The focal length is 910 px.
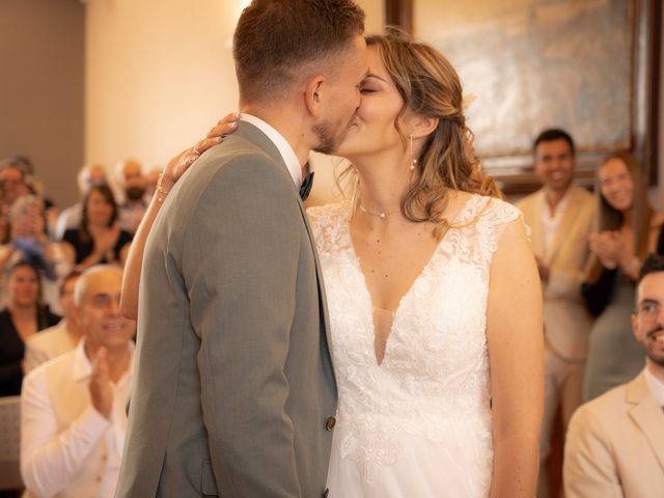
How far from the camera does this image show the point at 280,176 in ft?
5.37

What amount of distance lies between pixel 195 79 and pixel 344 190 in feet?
20.0

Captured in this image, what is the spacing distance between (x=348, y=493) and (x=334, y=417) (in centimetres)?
41

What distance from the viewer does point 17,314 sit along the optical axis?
4.65 metres

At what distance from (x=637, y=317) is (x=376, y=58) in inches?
55.8

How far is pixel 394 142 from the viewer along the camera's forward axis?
7.56 ft

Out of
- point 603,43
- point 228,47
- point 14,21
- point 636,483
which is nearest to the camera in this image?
point 636,483

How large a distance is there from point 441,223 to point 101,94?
8857mm

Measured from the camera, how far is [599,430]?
283cm

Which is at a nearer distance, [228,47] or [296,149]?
[296,149]

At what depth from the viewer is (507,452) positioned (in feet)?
6.85

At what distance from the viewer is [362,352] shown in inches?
86.4

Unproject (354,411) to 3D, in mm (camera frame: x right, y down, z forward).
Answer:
(54, 396, 2215)

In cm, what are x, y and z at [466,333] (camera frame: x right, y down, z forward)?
(31, 20, 210)

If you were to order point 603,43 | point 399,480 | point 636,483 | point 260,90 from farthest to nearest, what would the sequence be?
point 603,43, point 636,483, point 399,480, point 260,90

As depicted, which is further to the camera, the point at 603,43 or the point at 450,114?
the point at 603,43

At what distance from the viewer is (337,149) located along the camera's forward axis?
2.04 meters

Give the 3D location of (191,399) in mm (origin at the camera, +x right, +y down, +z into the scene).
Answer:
(-254, 273, 1643)

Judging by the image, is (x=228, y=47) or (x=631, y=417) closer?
(x=631, y=417)

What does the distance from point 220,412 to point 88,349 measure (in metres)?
1.93

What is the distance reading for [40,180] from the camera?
411 inches

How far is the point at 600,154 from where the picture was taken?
4871 millimetres

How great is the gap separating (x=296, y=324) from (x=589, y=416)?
1.53 meters
